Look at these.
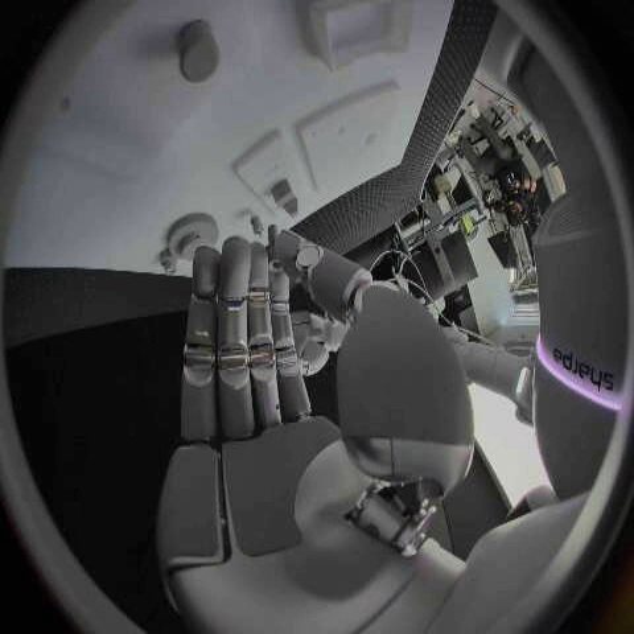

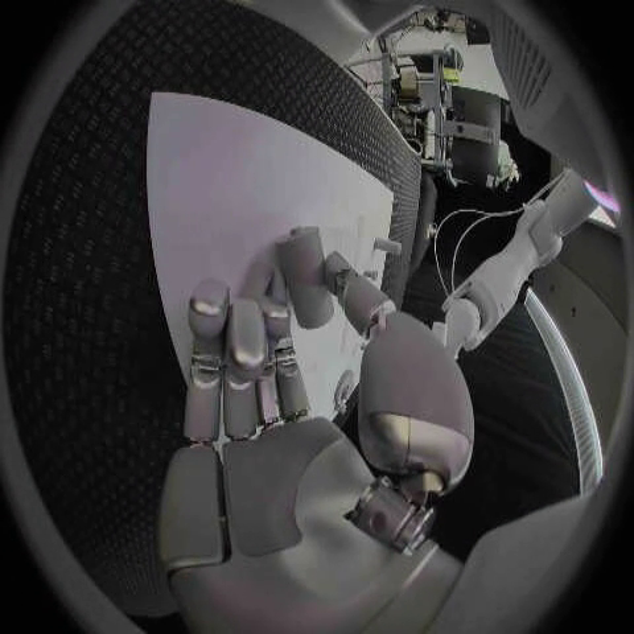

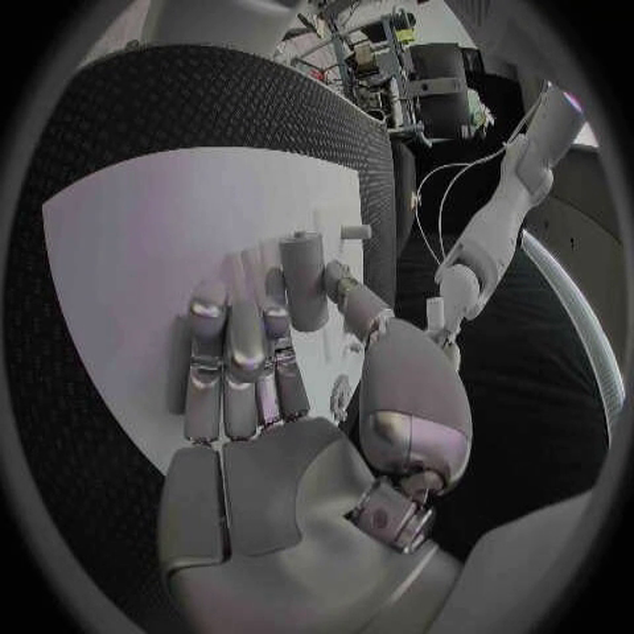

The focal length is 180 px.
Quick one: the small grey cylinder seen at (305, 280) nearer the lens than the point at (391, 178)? yes
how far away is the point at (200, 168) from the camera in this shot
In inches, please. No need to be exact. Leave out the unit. 3
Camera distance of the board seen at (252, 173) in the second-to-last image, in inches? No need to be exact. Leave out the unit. 4
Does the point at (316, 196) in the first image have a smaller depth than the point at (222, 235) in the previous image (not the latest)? no
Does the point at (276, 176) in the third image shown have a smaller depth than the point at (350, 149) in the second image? yes
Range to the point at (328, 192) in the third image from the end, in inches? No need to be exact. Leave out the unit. 10
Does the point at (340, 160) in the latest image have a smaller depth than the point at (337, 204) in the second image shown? no
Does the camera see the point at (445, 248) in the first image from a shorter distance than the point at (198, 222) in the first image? no
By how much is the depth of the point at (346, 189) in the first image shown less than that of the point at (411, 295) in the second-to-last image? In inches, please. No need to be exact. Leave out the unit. 49
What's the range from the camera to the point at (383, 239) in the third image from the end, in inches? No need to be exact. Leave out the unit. 47
